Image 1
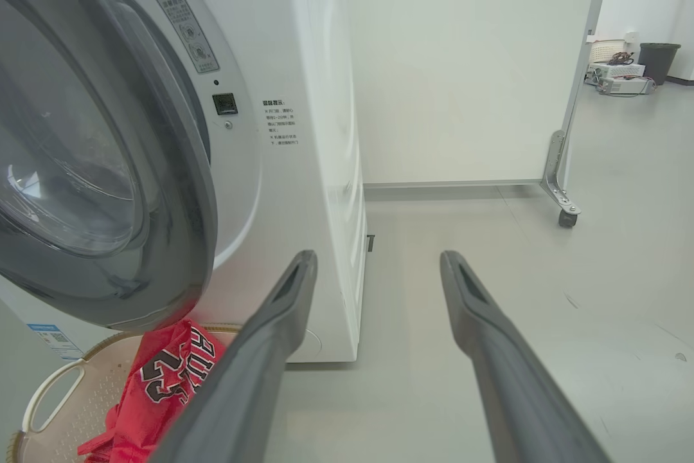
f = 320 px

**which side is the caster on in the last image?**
Right.

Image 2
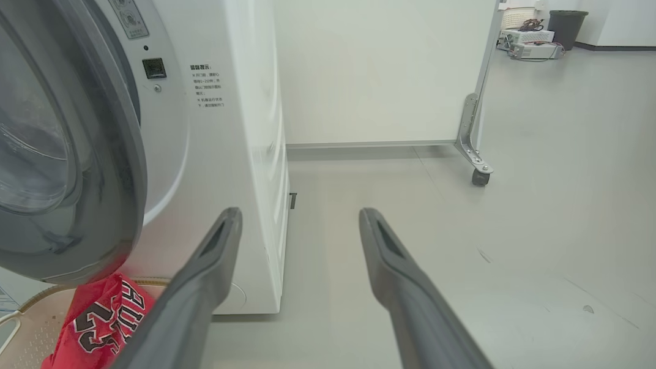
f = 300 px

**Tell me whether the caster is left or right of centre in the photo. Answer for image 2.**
Right.

